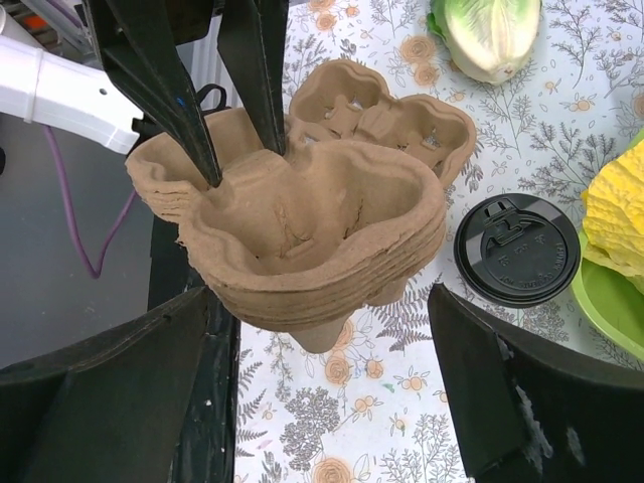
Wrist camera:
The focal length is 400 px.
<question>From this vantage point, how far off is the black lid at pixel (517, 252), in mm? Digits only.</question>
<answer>295</answer>
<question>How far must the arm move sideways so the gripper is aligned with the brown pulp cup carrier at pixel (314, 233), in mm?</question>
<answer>left: 3</answer>
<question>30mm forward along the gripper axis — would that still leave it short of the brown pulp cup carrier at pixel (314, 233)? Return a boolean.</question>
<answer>True</answer>
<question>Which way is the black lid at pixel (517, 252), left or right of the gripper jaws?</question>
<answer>right</answer>
